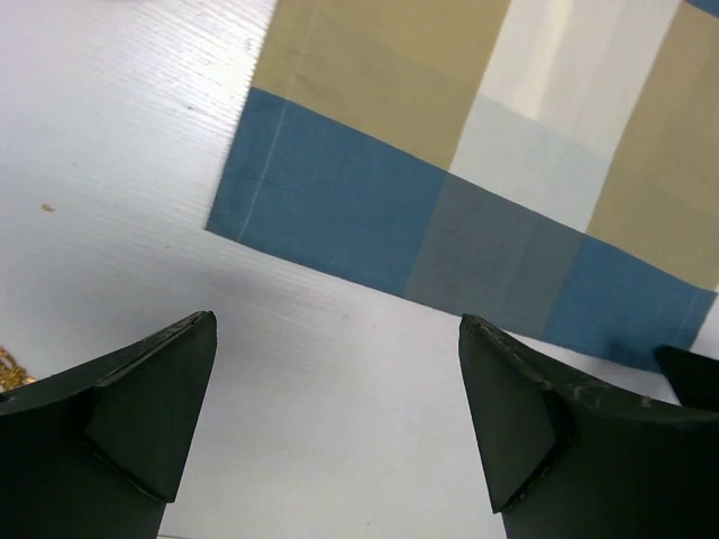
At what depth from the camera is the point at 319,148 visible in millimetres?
290

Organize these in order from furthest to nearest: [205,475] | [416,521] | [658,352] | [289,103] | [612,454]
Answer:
[416,521] → [658,352] → [205,475] → [289,103] → [612,454]

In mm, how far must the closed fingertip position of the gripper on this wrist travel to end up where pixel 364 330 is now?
188

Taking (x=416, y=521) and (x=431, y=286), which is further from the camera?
(x=416, y=521)

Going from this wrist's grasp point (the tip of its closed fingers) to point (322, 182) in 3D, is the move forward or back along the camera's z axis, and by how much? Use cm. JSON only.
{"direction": "forward", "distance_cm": 14.7}

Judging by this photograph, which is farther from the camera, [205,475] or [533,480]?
[205,475]

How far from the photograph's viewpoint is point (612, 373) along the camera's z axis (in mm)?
421

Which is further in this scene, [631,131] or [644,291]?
[644,291]

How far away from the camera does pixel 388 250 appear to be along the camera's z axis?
321mm

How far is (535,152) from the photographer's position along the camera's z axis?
0.338 meters

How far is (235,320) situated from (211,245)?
5.5 centimetres

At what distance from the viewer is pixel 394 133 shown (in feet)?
0.994

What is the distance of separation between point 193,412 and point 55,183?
0.661 feet

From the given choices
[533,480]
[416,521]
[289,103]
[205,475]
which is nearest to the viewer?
[533,480]

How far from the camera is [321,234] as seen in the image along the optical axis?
305mm

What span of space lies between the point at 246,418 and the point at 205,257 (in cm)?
12.4

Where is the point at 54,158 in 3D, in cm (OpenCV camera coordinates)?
(-17.1, -6.6, 25.2)

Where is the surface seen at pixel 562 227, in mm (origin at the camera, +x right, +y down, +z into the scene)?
(174, -38, 361)

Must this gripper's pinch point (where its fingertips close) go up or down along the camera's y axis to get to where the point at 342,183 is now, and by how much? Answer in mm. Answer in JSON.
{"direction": "up", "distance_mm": 78}

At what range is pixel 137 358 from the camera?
100 mm

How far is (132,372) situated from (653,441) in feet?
0.305

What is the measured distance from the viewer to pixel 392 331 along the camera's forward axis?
0.342 metres

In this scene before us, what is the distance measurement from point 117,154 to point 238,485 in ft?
0.825

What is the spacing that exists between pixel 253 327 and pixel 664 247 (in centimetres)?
37.3

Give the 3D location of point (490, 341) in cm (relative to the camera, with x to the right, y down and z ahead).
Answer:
(3.6, 1.8, 11.5)

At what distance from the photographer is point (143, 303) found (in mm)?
285

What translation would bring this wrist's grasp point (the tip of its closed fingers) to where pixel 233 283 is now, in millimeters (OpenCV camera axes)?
(-74, -10, 149)
